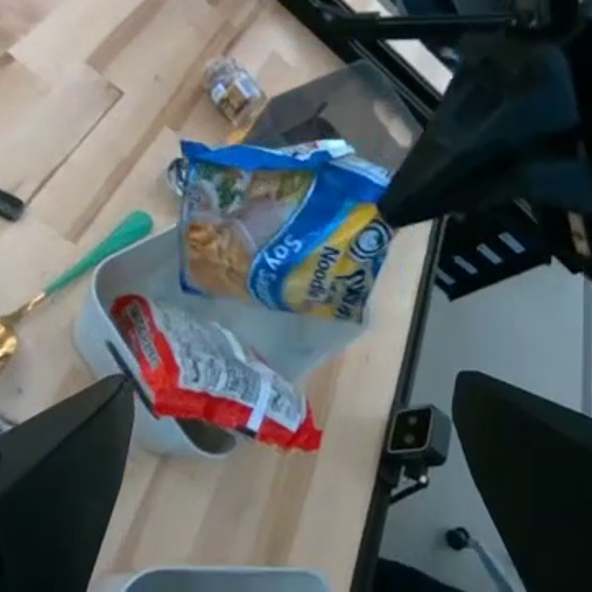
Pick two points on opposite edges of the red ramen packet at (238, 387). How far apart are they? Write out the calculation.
Actual size ≈ 11.8 cm
Edge pixels: (129, 348), (311, 414)
Size in pixels = √((311 − 129)² + (414 − 348)²) = 194 px
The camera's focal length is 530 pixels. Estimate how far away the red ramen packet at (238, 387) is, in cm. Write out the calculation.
Depth = focal length × actual size ÷ size in pixels = 530 × 11.8 ÷ 194 = 32.2 cm
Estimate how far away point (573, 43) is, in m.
0.18
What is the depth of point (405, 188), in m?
0.21
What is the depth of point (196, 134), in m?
0.49
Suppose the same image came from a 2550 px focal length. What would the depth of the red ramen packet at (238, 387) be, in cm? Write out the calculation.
Depth = focal length × actual size ÷ size in pixels = 2550 × 11.8 ÷ 194 = 155.1 cm
